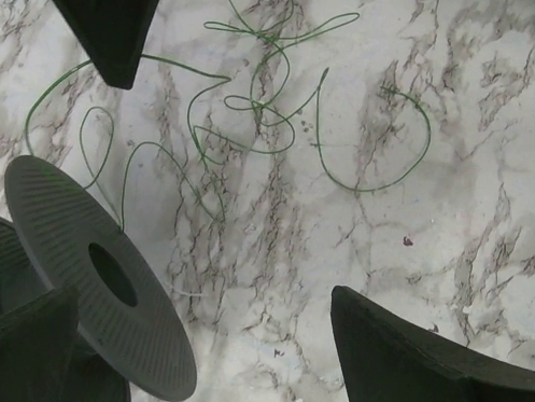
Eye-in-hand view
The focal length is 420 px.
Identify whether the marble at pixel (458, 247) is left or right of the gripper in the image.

right

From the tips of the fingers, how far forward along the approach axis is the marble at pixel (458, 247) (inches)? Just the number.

6.0

